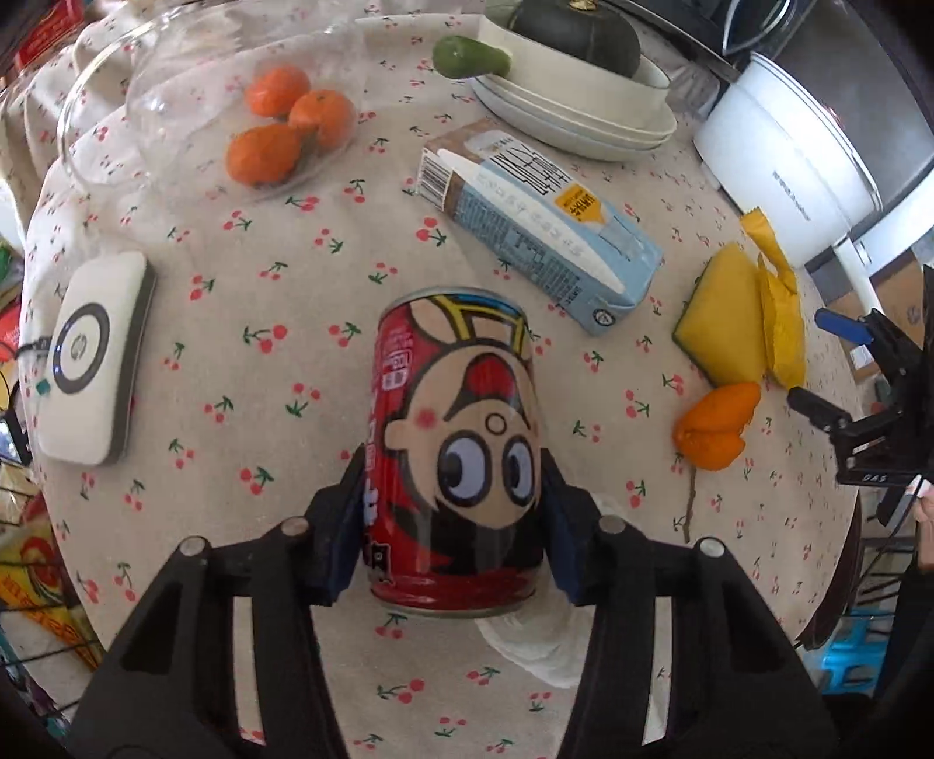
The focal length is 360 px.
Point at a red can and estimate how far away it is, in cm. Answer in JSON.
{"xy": [452, 541], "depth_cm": 7.5}
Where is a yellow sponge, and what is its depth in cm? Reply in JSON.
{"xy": [718, 330], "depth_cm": 15.4}
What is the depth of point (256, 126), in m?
0.167
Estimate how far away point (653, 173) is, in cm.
23.4
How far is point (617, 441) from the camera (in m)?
0.149
